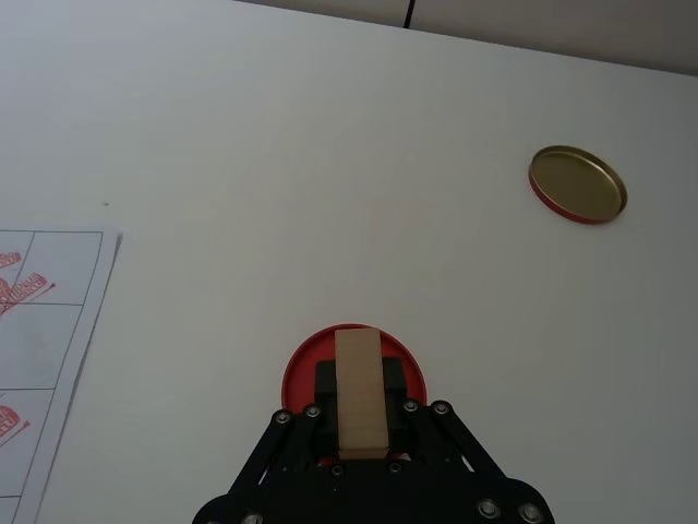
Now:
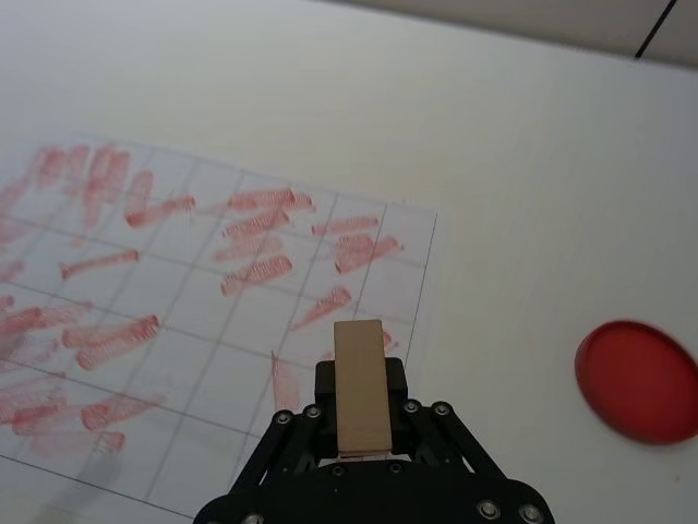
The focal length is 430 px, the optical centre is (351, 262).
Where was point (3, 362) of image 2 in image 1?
out of view
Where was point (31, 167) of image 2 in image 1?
out of view
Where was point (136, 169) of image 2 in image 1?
out of view
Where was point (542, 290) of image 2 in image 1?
[283, 274]
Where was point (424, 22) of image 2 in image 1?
out of view
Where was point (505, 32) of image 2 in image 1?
out of view
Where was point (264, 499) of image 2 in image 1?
on the gripper
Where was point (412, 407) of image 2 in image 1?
on the gripper
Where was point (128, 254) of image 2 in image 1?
out of view
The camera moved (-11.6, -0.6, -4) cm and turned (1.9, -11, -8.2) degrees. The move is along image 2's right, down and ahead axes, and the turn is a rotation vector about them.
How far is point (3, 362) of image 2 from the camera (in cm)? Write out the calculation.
In image 1: out of view, so can't triangulate
Depth ≈ 24.5 cm
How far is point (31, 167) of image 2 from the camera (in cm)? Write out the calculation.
In image 1: out of view, so can't triangulate
Depth ≈ 31.0 cm
